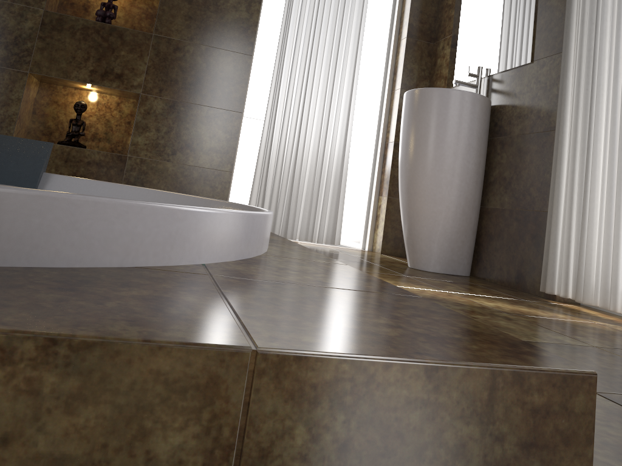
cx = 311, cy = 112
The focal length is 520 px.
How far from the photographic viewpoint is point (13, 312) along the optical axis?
408mm

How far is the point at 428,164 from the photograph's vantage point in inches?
101

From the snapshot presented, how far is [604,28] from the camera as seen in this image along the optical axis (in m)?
2.10

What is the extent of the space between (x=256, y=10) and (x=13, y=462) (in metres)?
3.01

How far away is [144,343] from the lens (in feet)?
1.27

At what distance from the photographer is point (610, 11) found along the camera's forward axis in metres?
2.12

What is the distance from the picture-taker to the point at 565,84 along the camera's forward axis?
2234 millimetres

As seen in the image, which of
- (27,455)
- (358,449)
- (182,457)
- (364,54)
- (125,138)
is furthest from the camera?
(364,54)

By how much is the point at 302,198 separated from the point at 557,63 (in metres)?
1.59

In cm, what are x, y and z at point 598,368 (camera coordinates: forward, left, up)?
(106, -58, -52)

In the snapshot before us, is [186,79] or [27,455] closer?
[27,455]

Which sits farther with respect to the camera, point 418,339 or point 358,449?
point 418,339

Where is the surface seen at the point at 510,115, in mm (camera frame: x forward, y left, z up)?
(2628, -999, -16)

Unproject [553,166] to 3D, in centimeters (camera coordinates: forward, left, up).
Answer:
(220, -102, -23)

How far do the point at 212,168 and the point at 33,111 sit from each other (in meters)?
1.10

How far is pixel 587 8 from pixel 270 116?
1738 millimetres

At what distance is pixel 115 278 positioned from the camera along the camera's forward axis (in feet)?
1.97

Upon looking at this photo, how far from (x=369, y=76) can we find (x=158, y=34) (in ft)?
5.11

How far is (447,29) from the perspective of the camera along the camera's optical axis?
3.42 metres

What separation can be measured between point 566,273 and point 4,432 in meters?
2.09

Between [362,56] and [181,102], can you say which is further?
[362,56]

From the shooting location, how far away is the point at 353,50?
3.35 m

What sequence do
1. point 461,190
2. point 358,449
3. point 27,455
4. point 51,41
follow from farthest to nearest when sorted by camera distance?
point 51,41, point 461,190, point 358,449, point 27,455
